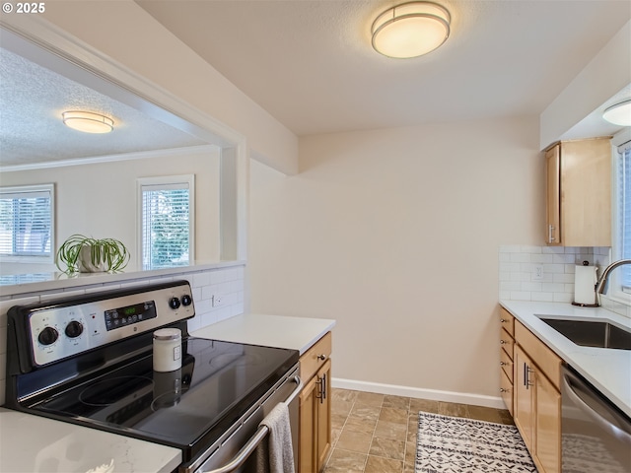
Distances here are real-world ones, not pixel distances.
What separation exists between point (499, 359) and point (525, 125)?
1.92 m

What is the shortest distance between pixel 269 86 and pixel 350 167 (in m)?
1.15

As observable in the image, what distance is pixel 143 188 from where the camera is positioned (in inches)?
157

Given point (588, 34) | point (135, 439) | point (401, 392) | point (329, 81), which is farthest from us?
point (401, 392)

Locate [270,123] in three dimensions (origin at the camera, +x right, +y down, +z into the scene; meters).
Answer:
(-0.37, -0.93, 2.78)

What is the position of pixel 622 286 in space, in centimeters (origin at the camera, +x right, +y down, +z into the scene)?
(205, 33, 225)

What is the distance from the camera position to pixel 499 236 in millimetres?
2789

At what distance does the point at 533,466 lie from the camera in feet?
6.72

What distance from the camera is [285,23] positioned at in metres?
1.60

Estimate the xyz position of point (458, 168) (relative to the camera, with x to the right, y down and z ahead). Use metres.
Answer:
(1.23, -0.59, 2.88)

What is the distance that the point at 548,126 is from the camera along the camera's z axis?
250 centimetres

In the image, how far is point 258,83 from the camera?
2.21 meters

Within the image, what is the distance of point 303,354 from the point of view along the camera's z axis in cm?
153

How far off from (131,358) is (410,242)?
7.65ft

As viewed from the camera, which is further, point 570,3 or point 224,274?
point 224,274

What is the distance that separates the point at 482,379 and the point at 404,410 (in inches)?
28.1

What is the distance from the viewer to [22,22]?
1.04 metres

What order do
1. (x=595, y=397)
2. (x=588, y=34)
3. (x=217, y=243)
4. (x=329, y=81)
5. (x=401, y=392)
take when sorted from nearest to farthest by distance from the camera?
(x=595, y=397) < (x=588, y=34) < (x=329, y=81) < (x=401, y=392) < (x=217, y=243)

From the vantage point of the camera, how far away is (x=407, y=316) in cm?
299

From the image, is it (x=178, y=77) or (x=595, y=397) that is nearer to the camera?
(x=595, y=397)

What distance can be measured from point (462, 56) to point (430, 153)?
1123 mm

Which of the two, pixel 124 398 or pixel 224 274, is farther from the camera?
pixel 224 274

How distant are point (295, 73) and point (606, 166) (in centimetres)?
220
